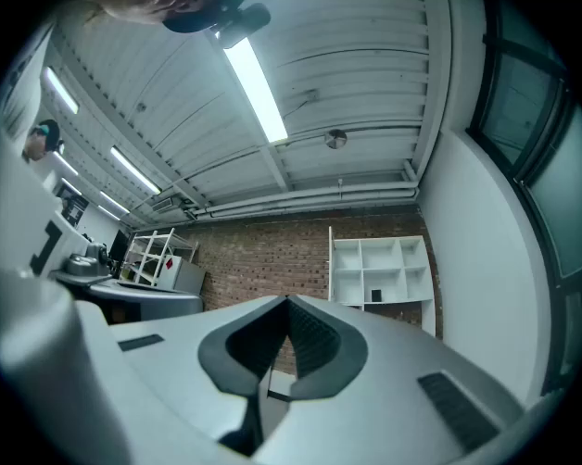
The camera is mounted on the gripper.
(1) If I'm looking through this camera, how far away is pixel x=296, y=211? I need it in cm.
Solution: 219.1 cm or so.
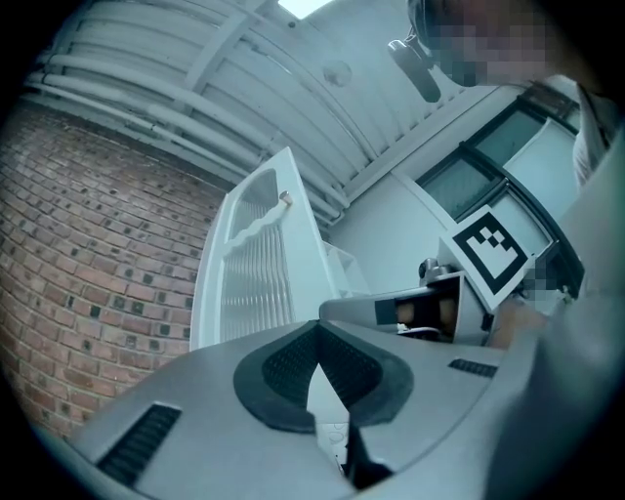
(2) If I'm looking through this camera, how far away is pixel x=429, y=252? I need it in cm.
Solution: 101.0 cm or so.
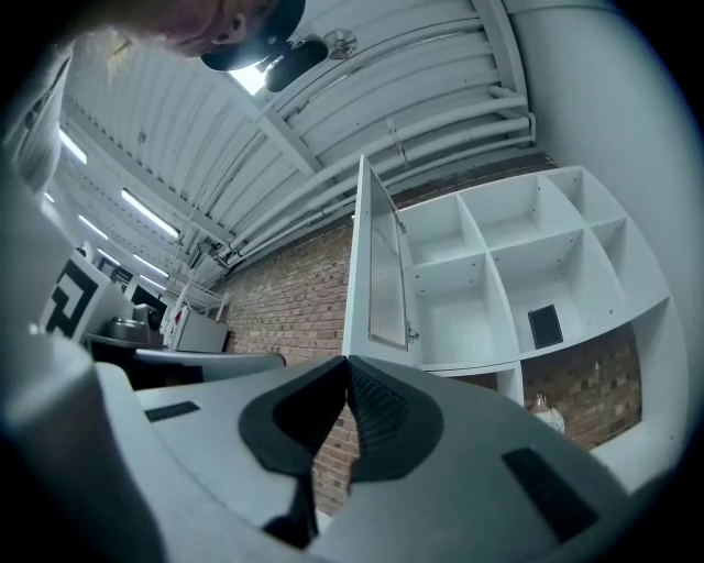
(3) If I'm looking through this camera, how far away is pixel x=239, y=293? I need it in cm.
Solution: 207.7 cm or so.
